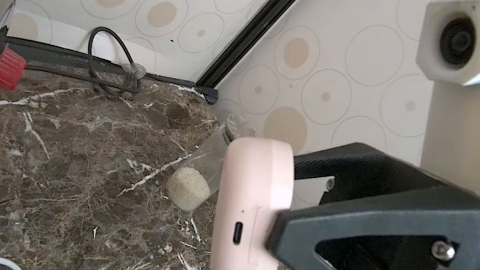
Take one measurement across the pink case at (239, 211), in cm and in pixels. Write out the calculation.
Actual size ≈ 2.3 cm
Edge pixels: (216, 208), (275, 216)
Apparent size = √((275 - 216)² + (216 - 208)²) = 60 px
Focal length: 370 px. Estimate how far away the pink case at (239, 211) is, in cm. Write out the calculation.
Depth = focal length × actual size / apparent size = 370 × 2.3 / 60 = 14.2 cm
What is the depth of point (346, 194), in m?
0.194
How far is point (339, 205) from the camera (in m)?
0.137
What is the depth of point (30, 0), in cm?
55.2
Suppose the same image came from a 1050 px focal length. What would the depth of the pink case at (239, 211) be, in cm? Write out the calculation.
Depth = focal length × actual size / apparent size = 1050 × 2.3 / 60 = 40.2 cm
